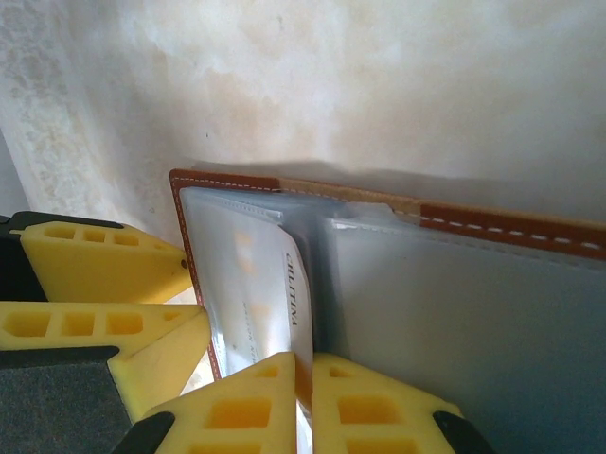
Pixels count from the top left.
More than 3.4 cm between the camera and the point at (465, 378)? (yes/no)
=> Yes
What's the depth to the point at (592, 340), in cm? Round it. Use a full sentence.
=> The point at (592, 340) lies at roughly 6 cm from the camera.
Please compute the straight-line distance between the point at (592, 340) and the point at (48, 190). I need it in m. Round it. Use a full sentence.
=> The straight-line distance between the point at (592, 340) and the point at (48, 190) is 0.43 m.
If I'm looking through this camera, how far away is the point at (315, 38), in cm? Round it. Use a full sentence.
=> The point at (315, 38) sits 8 cm from the camera.
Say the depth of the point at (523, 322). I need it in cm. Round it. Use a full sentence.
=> Measured from the camera, the point at (523, 322) is 6 cm away.
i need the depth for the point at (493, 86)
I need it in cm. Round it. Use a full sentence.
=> The point at (493, 86) lies at roughly 6 cm from the camera.
